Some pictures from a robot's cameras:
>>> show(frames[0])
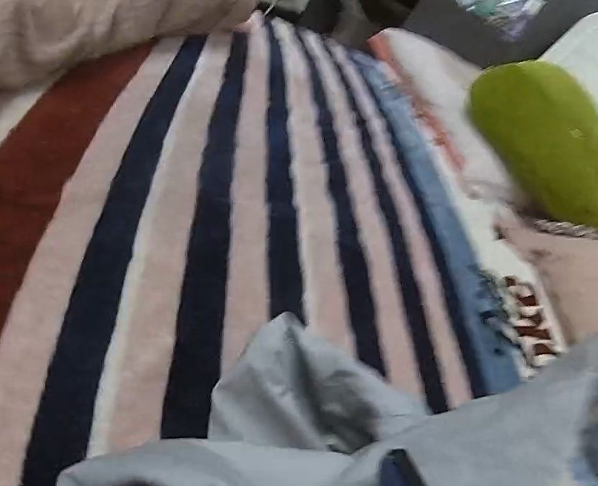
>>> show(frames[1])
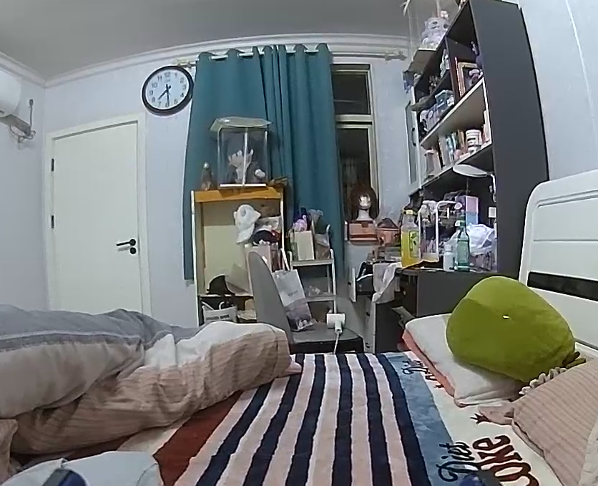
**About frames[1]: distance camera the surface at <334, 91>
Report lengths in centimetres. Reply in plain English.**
The surface at <334, 91> sits 339.0 cm from the camera.

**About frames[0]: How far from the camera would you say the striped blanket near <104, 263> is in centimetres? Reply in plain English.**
Seen from the camera, the striped blanket near <104, 263> lies at a depth of 27.1 cm.

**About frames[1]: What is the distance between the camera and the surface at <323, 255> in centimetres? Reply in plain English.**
Seen from the camera, the surface at <323, 255> lies at a depth of 305.5 cm.

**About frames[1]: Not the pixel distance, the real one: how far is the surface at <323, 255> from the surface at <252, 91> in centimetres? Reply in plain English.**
The straight-line distance between the surface at <323, 255> and the surface at <252, 91> is 136.6 cm.

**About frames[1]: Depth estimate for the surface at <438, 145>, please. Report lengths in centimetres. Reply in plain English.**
The camera is separated from the surface at <438, 145> by 263.5 cm.

